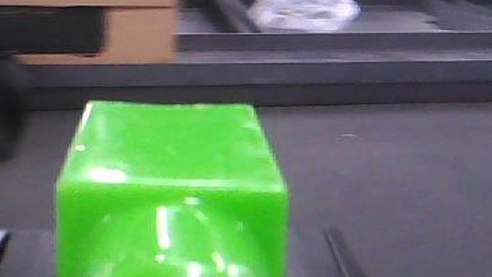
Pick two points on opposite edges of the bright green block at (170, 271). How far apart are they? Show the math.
Actual span ~ 3.1 cm
Edge pixels: (58, 271), (283, 271)
Apparent span = 283 - 58 = 225 px
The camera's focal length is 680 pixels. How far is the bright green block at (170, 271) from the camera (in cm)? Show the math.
Depth = focal length * actual span / apparent span = 680 * 3.1 / 225 = 9.4 cm
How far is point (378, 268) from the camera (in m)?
0.702
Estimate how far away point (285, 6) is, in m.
1.783
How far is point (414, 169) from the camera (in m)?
0.905
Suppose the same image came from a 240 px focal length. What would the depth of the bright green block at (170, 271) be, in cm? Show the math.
Depth = focal length * actual span / apparent span = 240 * 3.1 / 225 = 3.3 cm
